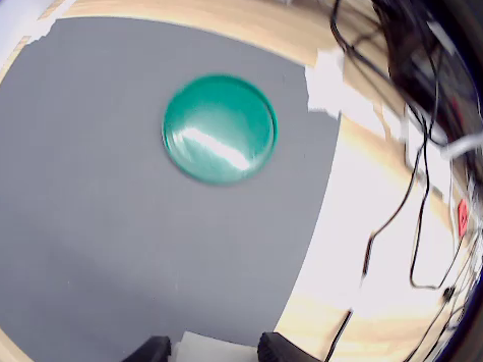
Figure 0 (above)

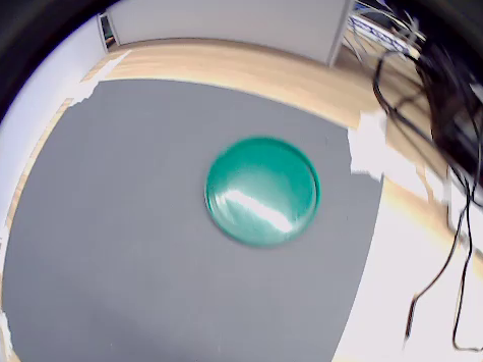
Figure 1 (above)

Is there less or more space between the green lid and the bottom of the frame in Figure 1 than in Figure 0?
less
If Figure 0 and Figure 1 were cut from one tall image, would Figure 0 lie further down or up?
down
